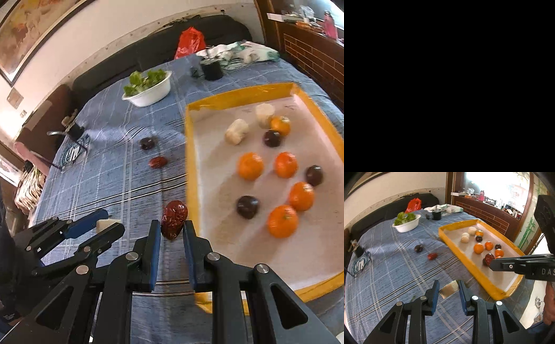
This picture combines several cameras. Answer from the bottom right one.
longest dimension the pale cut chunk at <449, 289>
0.029 m
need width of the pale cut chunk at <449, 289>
0.016 m
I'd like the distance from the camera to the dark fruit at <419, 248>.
0.253 m
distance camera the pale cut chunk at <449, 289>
0.107 m
